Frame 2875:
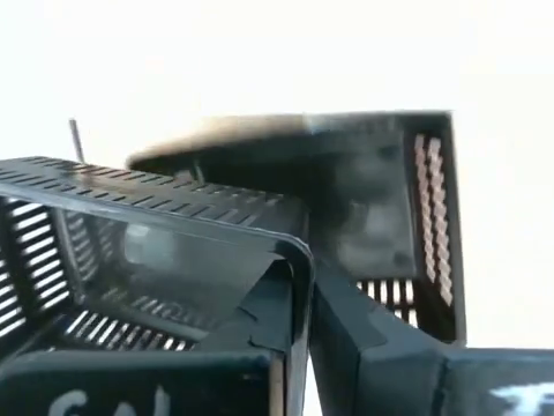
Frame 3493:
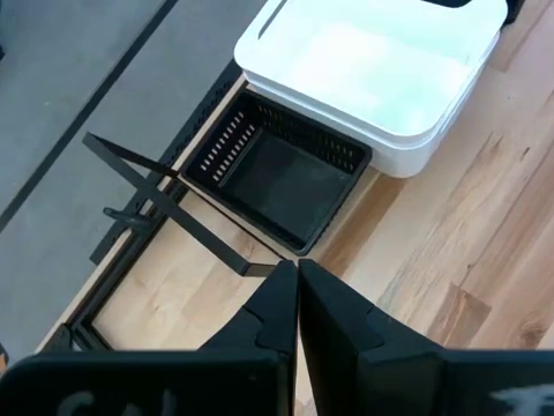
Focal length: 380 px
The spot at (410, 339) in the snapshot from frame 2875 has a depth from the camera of 6 centimetres.
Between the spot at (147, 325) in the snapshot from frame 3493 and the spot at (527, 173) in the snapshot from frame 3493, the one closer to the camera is the spot at (527, 173) in the snapshot from frame 3493.
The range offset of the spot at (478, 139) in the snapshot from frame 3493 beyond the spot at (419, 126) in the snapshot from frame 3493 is 11 centimetres.
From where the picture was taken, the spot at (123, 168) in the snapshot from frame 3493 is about 33 centimetres away.
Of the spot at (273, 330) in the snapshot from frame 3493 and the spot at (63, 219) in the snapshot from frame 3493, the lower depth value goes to the spot at (273, 330) in the snapshot from frame 3493.
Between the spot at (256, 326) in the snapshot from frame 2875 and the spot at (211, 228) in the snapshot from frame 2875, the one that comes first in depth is the spot at (256, 326) in the snapshot from frame 2875.
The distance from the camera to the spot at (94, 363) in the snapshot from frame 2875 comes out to 3 centimetres.
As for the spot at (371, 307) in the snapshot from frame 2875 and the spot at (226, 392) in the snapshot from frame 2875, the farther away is the spot at (371, 307) in the snapshot from frame 2875.
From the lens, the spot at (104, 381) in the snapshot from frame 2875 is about 4 centimetres away.
